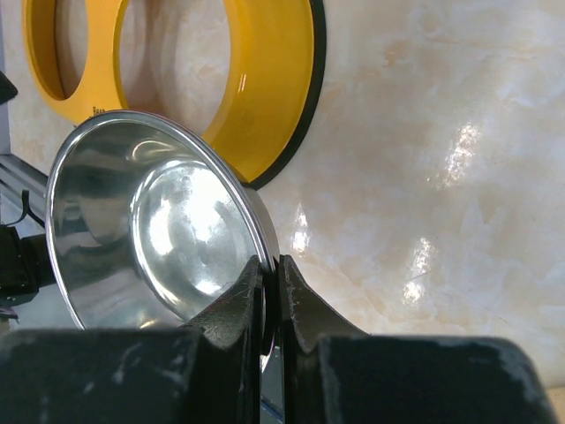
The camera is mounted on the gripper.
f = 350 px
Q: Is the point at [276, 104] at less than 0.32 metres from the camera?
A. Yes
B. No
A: A
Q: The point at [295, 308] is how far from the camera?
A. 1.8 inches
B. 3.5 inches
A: B
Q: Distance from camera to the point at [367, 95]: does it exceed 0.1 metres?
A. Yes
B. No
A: A
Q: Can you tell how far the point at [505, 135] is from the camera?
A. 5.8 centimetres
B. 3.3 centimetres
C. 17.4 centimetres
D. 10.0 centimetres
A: C
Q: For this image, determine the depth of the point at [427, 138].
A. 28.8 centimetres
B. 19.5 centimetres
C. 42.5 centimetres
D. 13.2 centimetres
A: B
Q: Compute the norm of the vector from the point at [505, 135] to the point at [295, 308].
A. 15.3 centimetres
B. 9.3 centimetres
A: A
